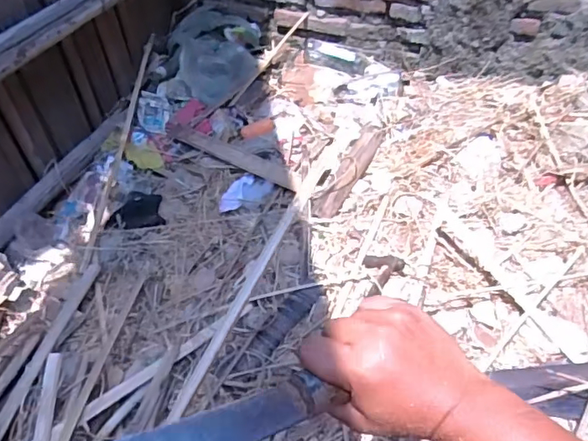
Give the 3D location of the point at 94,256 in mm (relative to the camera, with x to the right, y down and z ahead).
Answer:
(-375, 69, 1013)

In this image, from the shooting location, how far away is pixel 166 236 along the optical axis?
3.434 feet

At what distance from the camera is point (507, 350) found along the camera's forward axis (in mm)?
838

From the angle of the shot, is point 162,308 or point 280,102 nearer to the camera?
point 162,308

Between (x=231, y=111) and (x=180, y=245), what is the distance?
1.417ft

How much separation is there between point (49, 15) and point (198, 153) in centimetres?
38.8

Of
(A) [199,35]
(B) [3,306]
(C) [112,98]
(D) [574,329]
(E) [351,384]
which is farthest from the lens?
(A) [199,35]

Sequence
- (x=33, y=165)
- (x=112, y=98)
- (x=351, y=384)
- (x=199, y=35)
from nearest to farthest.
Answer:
(x=351, y=384)
(x=33, y=165)
(x=112, y=98)
(x=199, y=35)

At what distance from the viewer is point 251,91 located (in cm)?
136.2

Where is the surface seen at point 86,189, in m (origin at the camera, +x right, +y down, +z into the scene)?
(-0.450, -0.067, 1.171)

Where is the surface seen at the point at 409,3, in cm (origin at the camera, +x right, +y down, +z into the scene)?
(29.5, -55.3, 132.7)

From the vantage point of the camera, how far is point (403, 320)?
14.74 inches

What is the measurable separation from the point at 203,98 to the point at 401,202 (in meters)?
0.586

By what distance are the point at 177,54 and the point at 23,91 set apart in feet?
1.368

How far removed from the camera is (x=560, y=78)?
1328 mm

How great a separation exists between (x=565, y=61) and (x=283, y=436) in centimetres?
114.6

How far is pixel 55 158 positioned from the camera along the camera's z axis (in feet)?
3.785

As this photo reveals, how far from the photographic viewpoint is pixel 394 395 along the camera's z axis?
0.352 meters

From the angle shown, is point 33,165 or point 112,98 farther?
point 112,98

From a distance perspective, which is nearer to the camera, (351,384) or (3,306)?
(351,384)

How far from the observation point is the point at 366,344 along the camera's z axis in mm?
353

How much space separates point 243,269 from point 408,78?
0.764 metres

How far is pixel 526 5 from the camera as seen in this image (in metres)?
1.255
